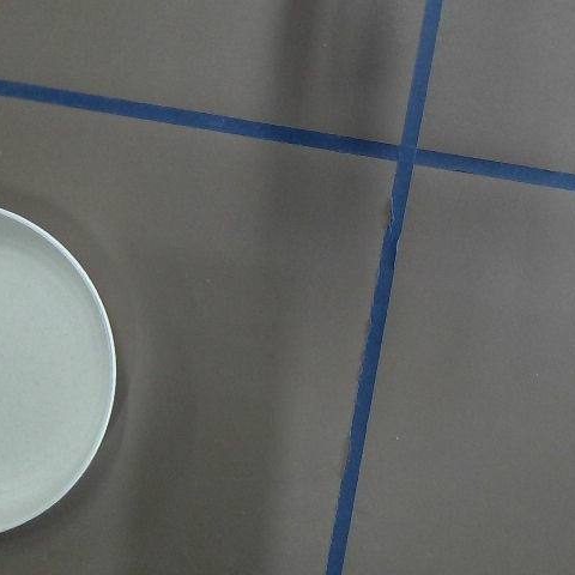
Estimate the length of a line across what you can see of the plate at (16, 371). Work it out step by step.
Physical size ~ 17.9 cm
Edges: (36, 225), (36, 516)
Size in the image = 516 - 225 = 291 px
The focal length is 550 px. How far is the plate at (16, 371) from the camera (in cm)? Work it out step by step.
Depth = focal length * physical size / size in the image = 550 * 17.9 / 291 = 33.8 cm
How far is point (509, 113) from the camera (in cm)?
34.3
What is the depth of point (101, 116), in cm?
34.8
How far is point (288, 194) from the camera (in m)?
0.35
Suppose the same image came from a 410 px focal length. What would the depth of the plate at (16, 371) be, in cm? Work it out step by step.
Depth = focal length * physical size / size in the image = 410 * 17.9 / 291 = 25.2 cm
